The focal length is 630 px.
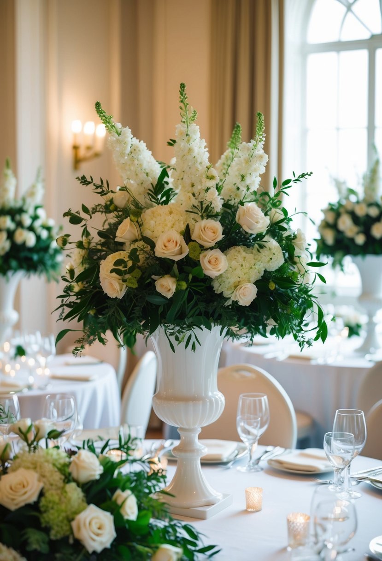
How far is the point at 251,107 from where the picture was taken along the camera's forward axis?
18.4ft

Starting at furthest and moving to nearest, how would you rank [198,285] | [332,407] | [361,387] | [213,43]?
[213,43] > [332,407] > [361,387] > [198,285]

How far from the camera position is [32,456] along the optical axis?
1.13 m

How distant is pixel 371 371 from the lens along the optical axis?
3176 millimetres

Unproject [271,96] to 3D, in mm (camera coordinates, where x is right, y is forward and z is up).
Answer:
(695, 5473, 1595)

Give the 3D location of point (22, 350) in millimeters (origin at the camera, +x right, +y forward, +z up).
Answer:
(-987, 3697, -409)

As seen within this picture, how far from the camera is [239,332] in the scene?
1.70 meters

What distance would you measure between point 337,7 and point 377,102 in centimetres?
100

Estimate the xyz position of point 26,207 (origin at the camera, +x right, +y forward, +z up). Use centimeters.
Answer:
(-107, 408, 47)

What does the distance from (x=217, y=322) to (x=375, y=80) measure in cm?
503

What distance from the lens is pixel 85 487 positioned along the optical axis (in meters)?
1.10

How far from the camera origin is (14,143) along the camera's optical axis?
4980mm

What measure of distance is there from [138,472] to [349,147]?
5.35 metres

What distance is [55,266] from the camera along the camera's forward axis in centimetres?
419

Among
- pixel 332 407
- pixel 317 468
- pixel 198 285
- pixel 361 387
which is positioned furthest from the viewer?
pixel 332 407

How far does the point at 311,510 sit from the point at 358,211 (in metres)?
3.27

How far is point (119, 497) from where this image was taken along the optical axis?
108 centimetres

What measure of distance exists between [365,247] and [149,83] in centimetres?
298

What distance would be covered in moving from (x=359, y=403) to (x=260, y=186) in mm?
1782

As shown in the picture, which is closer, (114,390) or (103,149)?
(114,390)

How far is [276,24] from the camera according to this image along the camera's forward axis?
5.50 metres

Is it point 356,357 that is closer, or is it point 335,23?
point 356,357
